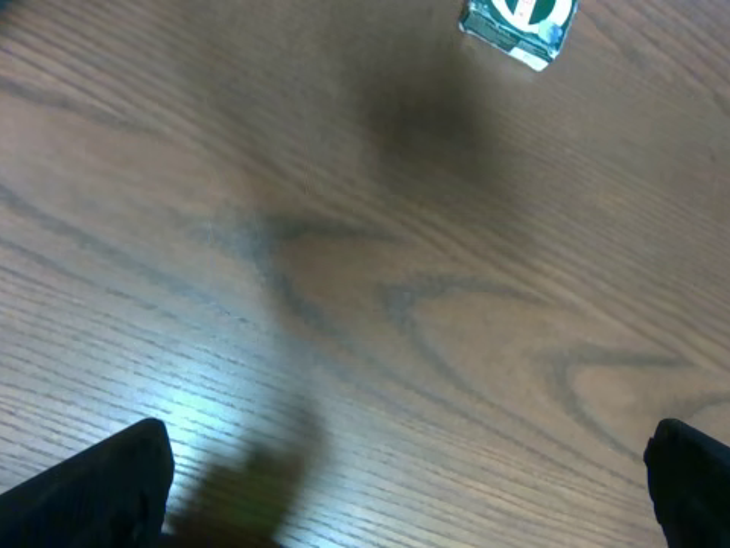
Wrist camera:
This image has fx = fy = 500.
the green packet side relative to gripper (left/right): right
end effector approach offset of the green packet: 25.6 cm
